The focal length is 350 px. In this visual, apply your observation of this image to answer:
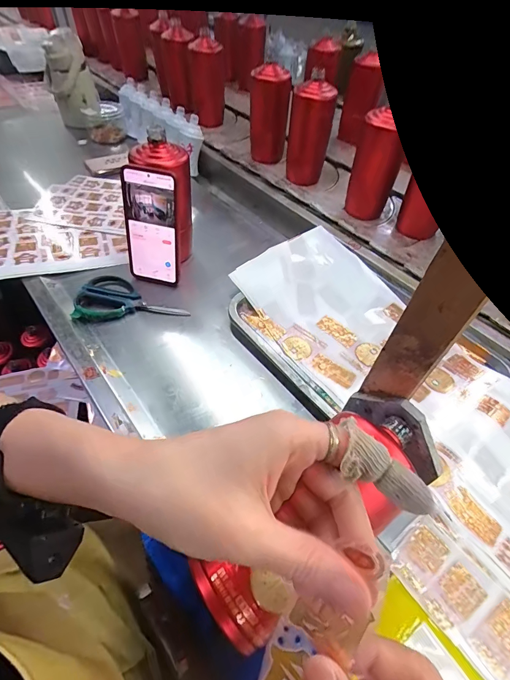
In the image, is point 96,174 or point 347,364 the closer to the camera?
point 347,364

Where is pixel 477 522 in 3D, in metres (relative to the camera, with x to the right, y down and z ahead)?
(0.228, 0.187, 0.357)

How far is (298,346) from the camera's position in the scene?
1.617ft

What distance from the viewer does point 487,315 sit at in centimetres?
52.7

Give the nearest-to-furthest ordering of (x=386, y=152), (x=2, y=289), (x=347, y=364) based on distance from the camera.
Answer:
1. (x=347, y=364)
2. (x=386, y=152)
3. (x=2, y=289)

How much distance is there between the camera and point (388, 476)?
0.178 metres

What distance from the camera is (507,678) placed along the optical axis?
0.280 meters

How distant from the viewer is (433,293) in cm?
23.8

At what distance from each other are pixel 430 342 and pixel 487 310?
1.158 ft

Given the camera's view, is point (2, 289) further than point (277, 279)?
Yes

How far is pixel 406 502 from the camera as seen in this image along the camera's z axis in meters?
0.179

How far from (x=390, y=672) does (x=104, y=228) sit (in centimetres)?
70.5

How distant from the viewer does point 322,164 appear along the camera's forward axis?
2.524 feet

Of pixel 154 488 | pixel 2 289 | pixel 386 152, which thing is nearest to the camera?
pixel 154 488

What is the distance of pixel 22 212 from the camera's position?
2.136 feet

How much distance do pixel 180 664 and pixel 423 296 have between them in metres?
0.329

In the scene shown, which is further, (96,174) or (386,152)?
(96,174)

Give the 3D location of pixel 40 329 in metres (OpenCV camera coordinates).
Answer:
(-0.634, -0.032, 1.031)

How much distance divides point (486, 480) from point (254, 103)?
2.706 ft

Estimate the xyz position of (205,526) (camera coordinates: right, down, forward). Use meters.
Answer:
(-0.022, 0.083, 0.154)

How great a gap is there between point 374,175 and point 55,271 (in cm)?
58.7

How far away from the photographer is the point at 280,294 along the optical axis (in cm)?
54.5

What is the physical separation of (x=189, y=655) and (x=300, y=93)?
85.0cm
